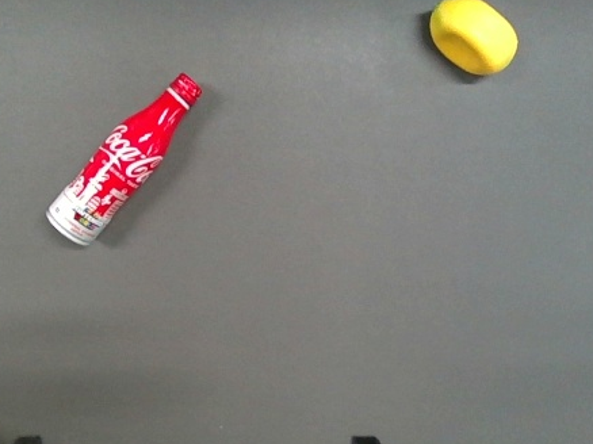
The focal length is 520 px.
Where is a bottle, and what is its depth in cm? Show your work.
Location: (132, 152)
Endpoints: (61, 233), (194, 81)
Size in the image = sqrt((194 - 61)^2 + (233 - 81)^2) = 202 px
Physical size: about 18.7 cm
Depth = focal length * physical size / size in the image = 520 * 18.7 / 202 = 48.1 cm
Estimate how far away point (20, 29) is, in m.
0.499
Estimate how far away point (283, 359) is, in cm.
56.8
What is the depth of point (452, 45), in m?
0.486
